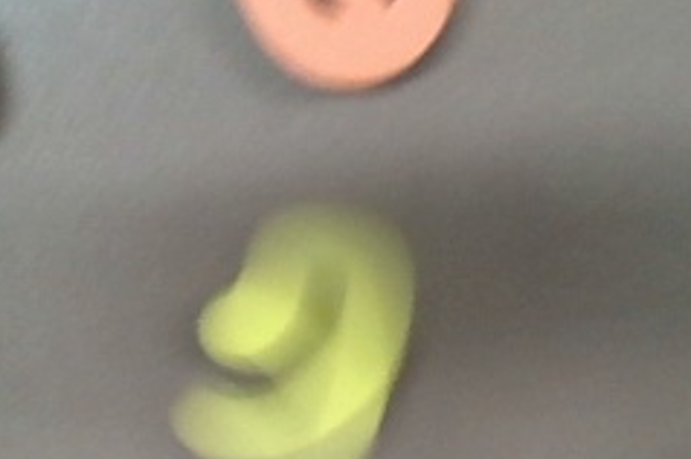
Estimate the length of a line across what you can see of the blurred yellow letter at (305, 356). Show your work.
Actual size ~ 2.7 cm
Edge pixels: (202, 317), (389, 389)
Apparent size = sqrt((389 - 202)**2 + (389 - 317)**2) = 200 px
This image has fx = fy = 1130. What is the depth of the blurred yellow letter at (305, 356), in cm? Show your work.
Distance = focal length * actual size / apparent size = 1130 * 2.7 / 200 = 15.3 cm
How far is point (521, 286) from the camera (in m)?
0.153
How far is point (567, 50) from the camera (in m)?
0.147
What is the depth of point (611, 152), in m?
0.149
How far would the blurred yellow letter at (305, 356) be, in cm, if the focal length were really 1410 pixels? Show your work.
Distance = focal length * actual size / apparent size = 1410 * 2.7 / 200 = 19.0 cm
